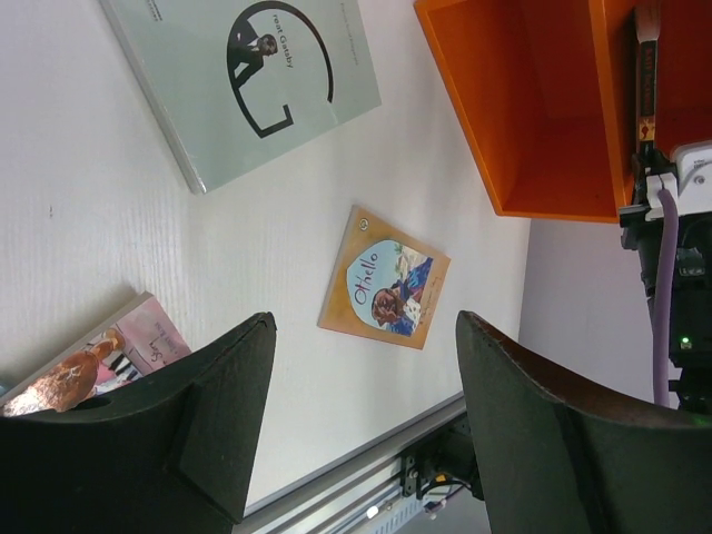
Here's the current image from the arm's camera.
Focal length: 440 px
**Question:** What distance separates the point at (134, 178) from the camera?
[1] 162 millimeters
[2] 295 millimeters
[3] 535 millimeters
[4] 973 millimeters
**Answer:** 2

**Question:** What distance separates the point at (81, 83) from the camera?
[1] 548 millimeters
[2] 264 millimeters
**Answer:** 2

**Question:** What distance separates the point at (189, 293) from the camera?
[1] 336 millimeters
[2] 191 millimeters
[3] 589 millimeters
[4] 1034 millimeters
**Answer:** 1

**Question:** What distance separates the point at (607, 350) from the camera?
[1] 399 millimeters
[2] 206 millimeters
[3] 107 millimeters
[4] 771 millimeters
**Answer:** 4

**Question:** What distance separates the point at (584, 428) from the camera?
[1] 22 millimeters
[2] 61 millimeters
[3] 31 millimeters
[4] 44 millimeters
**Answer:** 2

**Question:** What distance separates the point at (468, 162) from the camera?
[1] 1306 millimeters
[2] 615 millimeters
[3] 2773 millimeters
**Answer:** 2

